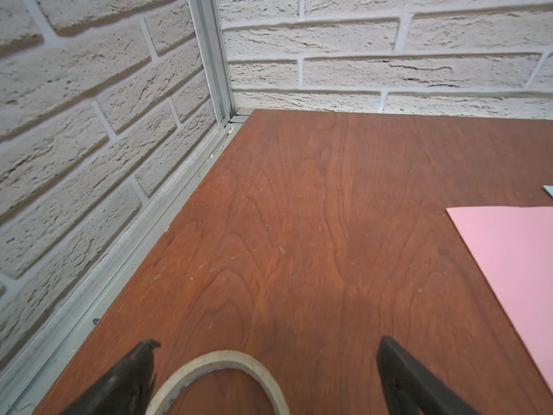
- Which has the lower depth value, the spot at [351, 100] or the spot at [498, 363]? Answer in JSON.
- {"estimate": "spot at [498, 363]"}
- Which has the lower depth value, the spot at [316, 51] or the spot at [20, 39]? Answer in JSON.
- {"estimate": "spot at [20, 39]"}
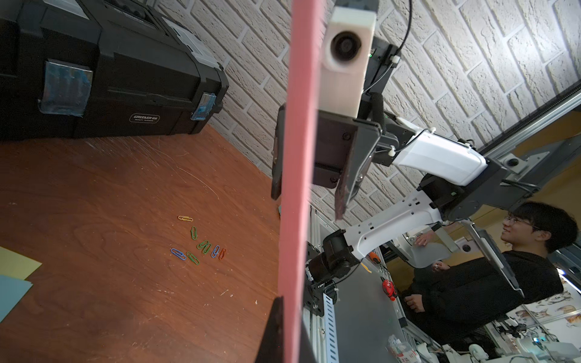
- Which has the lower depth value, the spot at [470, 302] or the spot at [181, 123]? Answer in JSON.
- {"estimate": "spot at [181, 123]"}
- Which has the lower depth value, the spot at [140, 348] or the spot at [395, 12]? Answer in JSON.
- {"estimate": "spot at [140, 348]"}
